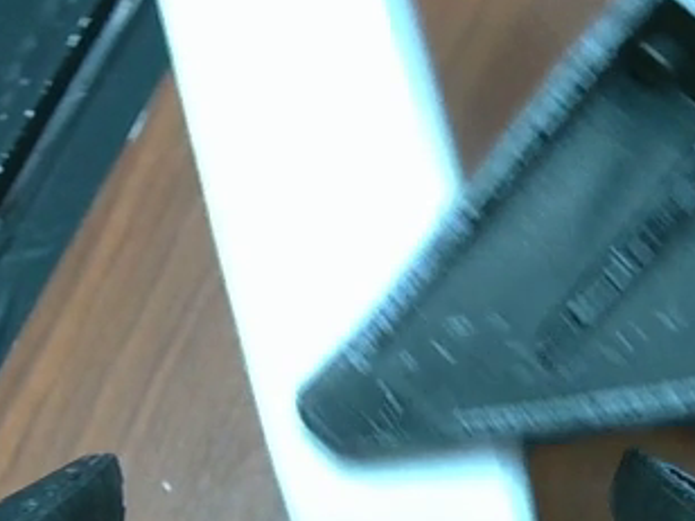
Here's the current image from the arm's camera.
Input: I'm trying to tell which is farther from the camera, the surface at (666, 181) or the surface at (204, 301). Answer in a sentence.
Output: That's the surface at (204, 301).
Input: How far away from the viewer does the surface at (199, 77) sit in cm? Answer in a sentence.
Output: The depth is 14.3 centimetres.
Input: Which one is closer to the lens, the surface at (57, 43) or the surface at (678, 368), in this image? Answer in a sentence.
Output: The surface at (678, 368) sits closer.
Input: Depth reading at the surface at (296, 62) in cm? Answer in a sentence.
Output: Its depth is about 14.2 centimetres.
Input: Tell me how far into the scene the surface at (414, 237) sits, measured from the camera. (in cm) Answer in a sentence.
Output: The surface at (414, 237) sits about 13.7 centimetres away.
